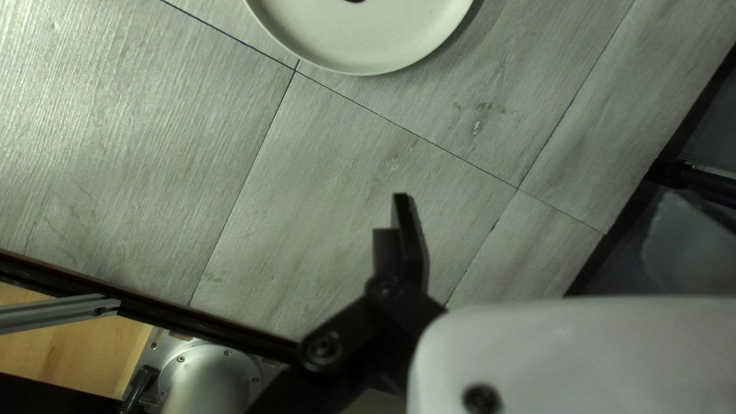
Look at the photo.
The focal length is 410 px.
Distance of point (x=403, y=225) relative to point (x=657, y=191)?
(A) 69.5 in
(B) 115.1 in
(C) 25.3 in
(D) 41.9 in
C

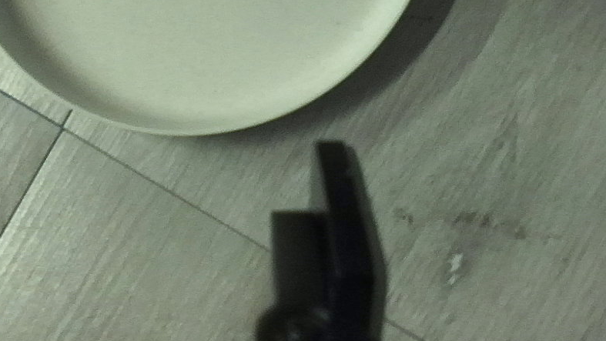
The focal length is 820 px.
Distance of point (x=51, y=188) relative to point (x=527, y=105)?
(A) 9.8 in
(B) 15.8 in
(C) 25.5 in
A

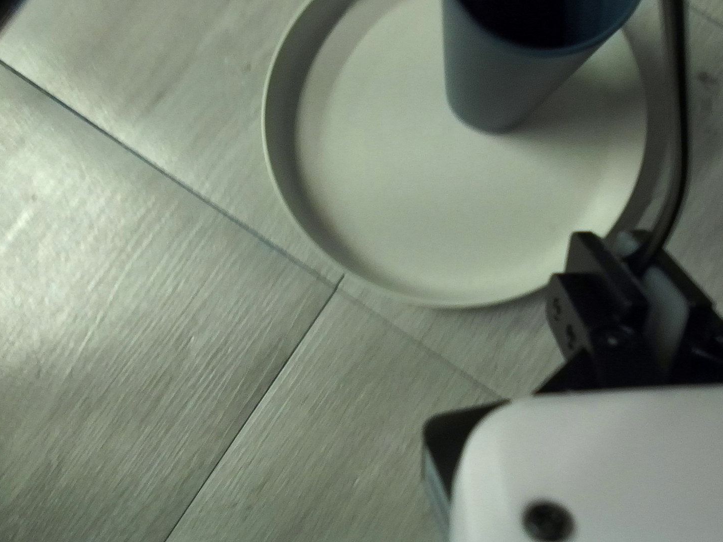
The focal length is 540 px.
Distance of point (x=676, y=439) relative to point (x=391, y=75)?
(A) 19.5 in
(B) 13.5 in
B

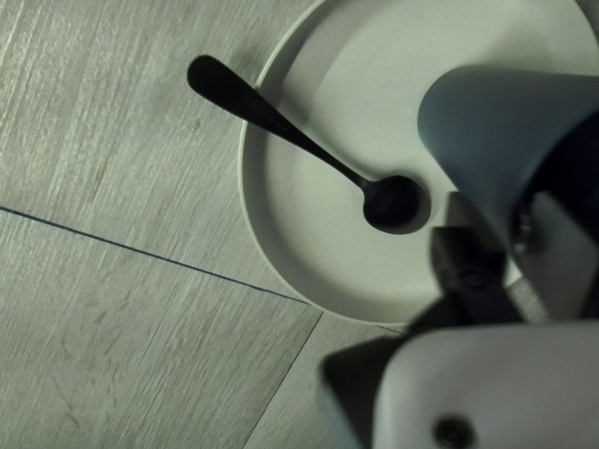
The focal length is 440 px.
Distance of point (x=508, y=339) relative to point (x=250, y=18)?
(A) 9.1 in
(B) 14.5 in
A

